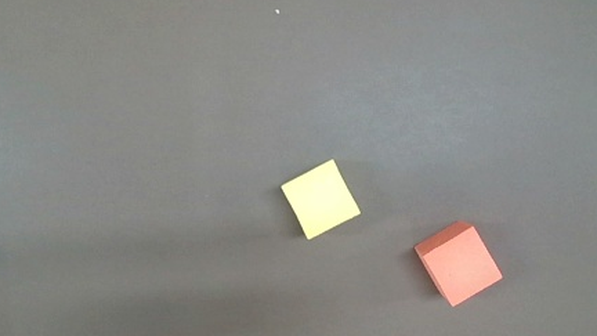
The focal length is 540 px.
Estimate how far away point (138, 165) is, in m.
0.60
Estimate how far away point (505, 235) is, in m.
0.60
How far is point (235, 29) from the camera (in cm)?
59.7
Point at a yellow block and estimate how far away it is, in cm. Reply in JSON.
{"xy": [322, 202], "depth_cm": 54.3}
